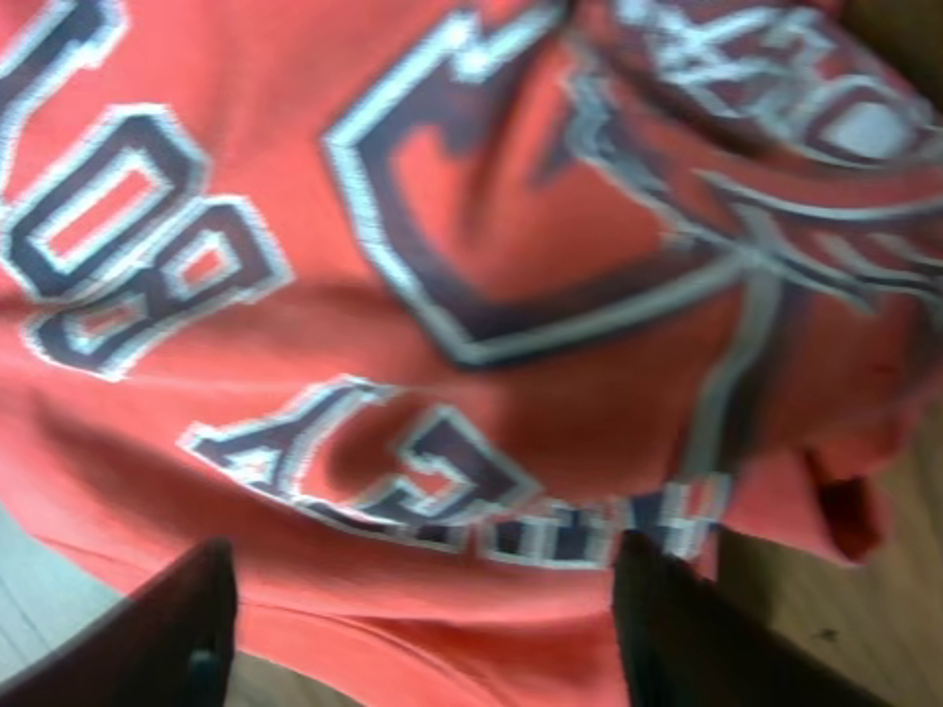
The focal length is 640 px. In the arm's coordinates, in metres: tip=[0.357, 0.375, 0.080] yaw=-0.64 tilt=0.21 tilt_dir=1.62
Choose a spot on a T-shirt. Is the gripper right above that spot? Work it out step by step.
T-shirt: pixel (415, 291)
Where the gripper would land: (453, 439)
Gap right in the picture ≈ -0.010 m
Gap up in the picture ≈ 0.032 m
Picture right, in the arm's axes = (cos(yaw), sin(yaw)) = (cos(-0.64), sin(-0.64)) = (0.802, -0.597)
Picture up, in the arm's axes = (-sin(yaw), cos(yaw)) = (0.597, 0.802)
Move = gap right × picture right + gap up × picture up = -0.010 × (0.802, -0.597) + 0.032 × (0.597, 0.802) = (0.011, 0.032) m
Goal = tip + move = (0.357, 0.375) + (0.011, 0.032) = (0.368, 0.407) m
Length of the move = √(0.011² + 0.032²) = 0.034 m
Lined up (within 0.02 m)? 0.034 ≥ 0.02, so no
